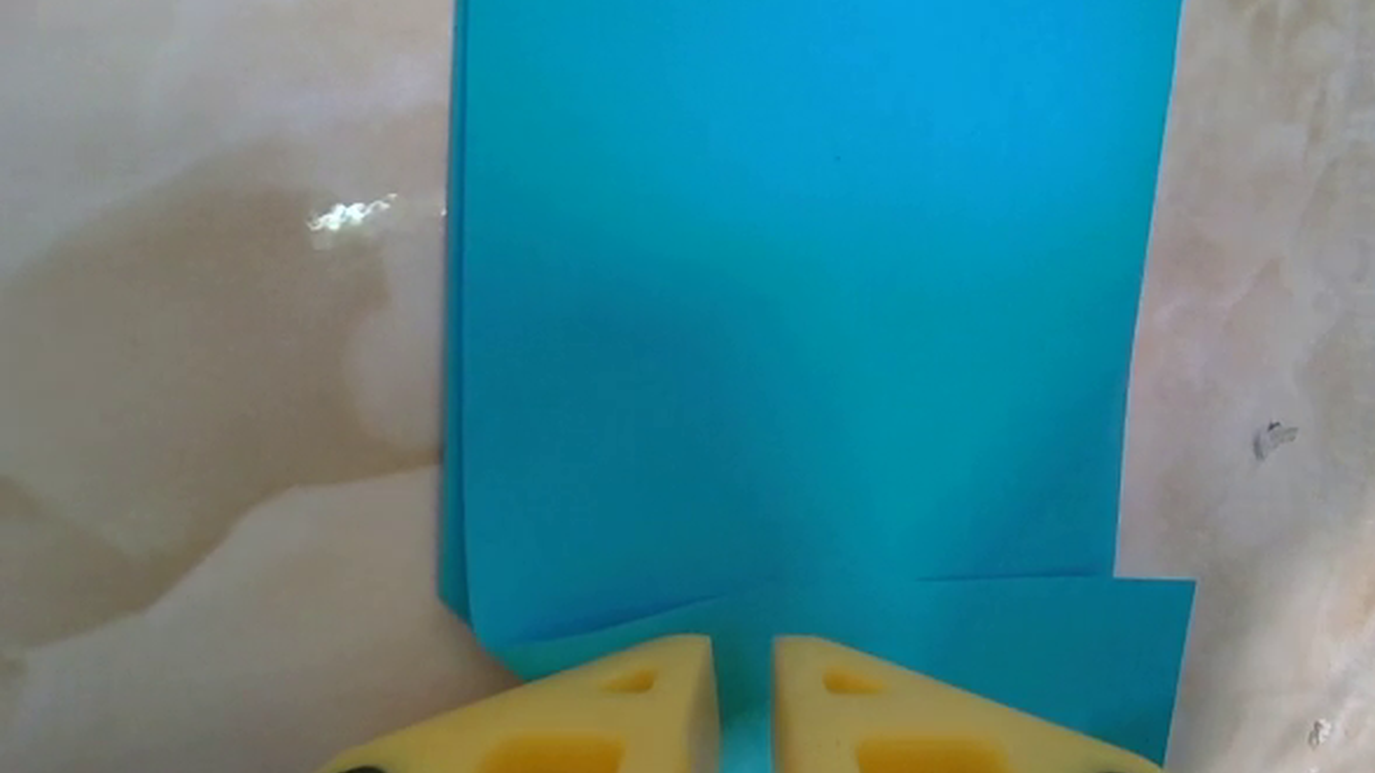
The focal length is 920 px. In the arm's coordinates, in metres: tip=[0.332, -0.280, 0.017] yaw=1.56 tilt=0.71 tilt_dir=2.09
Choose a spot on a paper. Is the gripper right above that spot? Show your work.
Paper: pixel (1082, 655)
Where the gripper would land: (724, 667)
Error right in the picture ≈ 0.060 m
Error up in the picture ≈ -0.014 m
Picture right, in the arm's axes = (cos(yaw), sin(yaw)) = (cos(1.56), sin(1.56)) = (0.011, 1.000)
Picture up, in the arm's axes = (-sin(yaw), cos(yaw)) = (-1.000, 0.011)
Move = error right × picture right + error up × picture up = 0.060 × (0.011, 1.000) + (-0.014) × (-1.000, 0.011) = (0.015, 0.060) m
Target = tip + move = (0.332, -0.280) + (0.015, 0.060) = (0.347, -0.220) m
Distance to move = √(0.015² + 0.060²) = 0.062 m
Lined up (within 0.02 m)? 0.062 ≥ 0.02, so no
